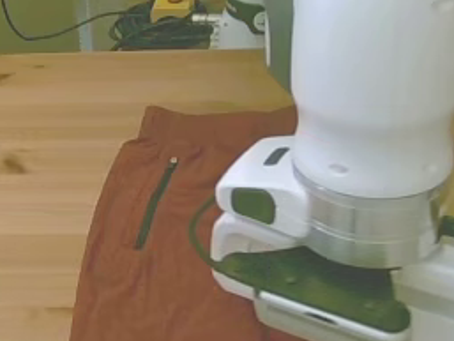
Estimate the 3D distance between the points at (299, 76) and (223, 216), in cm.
12.2
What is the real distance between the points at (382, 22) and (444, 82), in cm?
4.6
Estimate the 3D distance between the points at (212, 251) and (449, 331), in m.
0.151
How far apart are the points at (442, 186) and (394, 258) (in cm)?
4.6
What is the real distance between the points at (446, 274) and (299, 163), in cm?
9.9
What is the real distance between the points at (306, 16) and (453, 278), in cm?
16.5
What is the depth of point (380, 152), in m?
0.350
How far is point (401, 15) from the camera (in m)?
0.316
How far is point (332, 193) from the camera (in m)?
0.367
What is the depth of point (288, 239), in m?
0.418
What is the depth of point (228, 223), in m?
0.445
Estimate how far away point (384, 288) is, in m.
0.409
